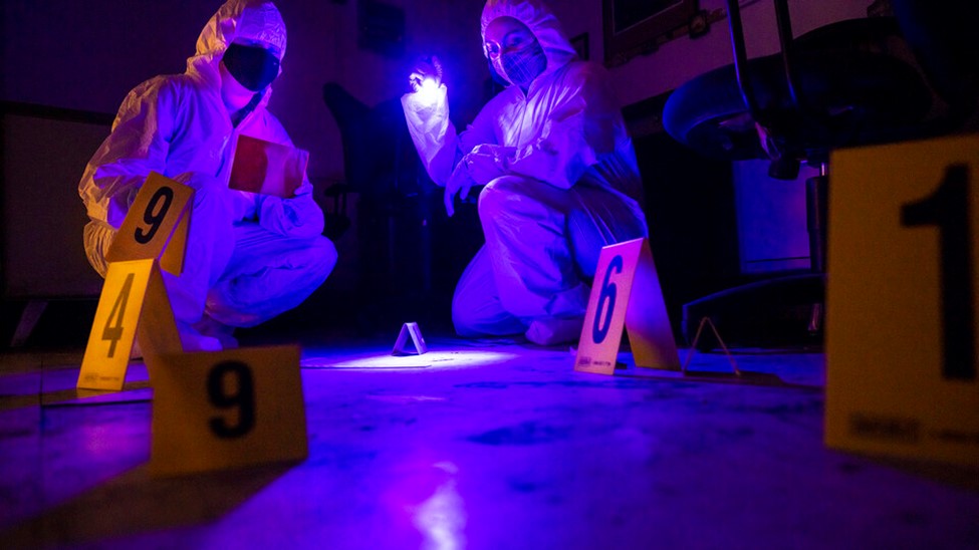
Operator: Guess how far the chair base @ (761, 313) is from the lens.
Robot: About 146 cm.
